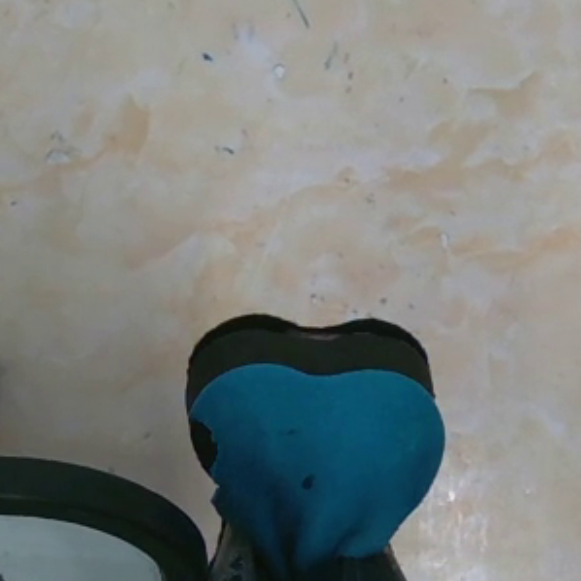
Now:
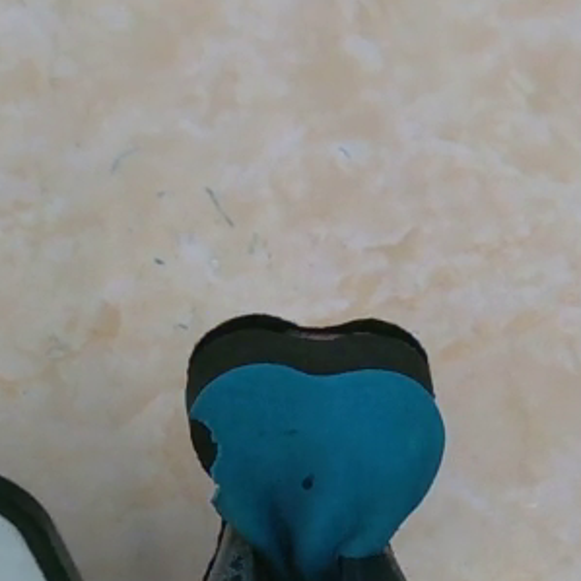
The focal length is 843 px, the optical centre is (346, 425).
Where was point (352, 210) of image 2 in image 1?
[462, 34]
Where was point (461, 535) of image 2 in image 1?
[531, 464]
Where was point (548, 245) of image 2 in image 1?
out of view
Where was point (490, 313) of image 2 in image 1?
out of view
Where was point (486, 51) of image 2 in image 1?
out of view
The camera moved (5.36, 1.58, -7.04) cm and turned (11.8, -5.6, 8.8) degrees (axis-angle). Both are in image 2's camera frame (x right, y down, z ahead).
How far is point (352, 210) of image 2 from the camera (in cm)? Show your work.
Match in image 1: (462, 34)
Lens distortion: small
With the camera's turn undone = (462, 34) rotated by (-11.8, 5.6, -8.8) degrees = (491, 207)
Shift in x = 491 - 352 = 139 px
Pixels from centre = 491 - 346 = 145 px
Depth = (focal length * move right - pixels from centre * move ahead) / shift = (843 * 5.36 - 145 * (-7.04)) / 139 = (4518.48 - (-1020.8)) / 139 = 5539.28 / 139 = 39.9 cm
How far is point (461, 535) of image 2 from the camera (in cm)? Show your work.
Match in image 1: (531, 464)
Lens distortion: small
With the camera's turn undone = (531, 464) rotated by (-11.8, 5.6, -8.8) degrees = (644, 608)
Shift in x = 644 - 461 = 183 px
Pixels from centre = 644 - 346 = 298 px
Depth = (focal length * move right - pixels from centre * move ahead) / shift = (843 * 5.36 - 298 * (-7.04)) / 183 = (4518.48 - (-2097.92)) / 183 = 6616.4 / 183 = 36.2 cm
